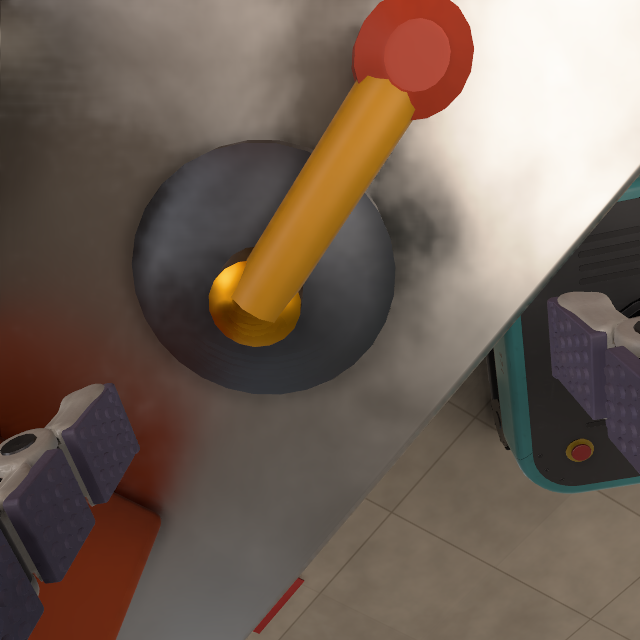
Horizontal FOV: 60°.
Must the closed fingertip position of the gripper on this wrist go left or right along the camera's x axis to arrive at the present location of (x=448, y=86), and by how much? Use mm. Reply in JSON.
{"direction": "right", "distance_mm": 29}

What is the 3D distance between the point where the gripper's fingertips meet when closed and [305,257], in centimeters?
3.4

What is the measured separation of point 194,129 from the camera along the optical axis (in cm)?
18.1

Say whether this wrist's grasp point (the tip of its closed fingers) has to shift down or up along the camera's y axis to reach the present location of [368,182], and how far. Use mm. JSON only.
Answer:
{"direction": "up", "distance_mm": 53}

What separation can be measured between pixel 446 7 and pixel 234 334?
4.08 inches

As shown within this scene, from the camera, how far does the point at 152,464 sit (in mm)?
233

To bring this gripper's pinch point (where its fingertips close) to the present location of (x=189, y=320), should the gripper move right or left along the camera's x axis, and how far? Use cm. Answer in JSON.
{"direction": "left", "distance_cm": 4.7}

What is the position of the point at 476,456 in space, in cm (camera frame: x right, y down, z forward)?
(35.8, 31.2, 125.8)

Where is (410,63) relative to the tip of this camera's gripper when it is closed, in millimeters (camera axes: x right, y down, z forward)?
(19, -78, -16)

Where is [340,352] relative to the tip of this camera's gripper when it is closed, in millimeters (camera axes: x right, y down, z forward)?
(4, -4, 43)

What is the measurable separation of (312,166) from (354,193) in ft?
0.043

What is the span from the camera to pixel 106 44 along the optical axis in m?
0.172

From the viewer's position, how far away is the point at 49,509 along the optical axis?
115 mm

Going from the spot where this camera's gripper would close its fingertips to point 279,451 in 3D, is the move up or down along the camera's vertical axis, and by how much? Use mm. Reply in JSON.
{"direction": "down", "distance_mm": 39}

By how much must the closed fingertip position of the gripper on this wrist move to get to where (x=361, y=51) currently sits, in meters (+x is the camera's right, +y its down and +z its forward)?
(0.007, -0.082, -0.013)

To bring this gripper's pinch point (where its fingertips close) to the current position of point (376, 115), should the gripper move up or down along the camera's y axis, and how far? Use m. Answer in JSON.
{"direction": "up", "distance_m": 0.067}

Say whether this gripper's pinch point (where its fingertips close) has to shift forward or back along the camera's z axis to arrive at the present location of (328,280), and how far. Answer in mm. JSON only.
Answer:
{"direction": "forward", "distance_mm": 32}

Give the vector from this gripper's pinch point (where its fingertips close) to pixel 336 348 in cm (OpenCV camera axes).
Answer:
(0.3, -0.6, 4.2)

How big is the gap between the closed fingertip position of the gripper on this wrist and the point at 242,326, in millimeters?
33
